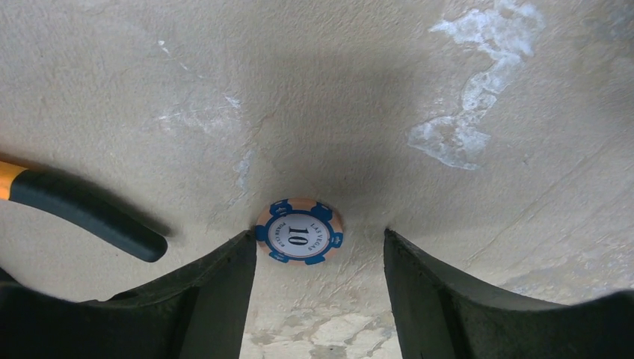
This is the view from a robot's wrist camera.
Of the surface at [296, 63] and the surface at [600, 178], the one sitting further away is the surface at [600, 178].
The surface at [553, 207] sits 13.9 cm from the camera.
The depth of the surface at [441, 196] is 13.7 cm.
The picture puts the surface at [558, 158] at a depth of 12.5 cm.
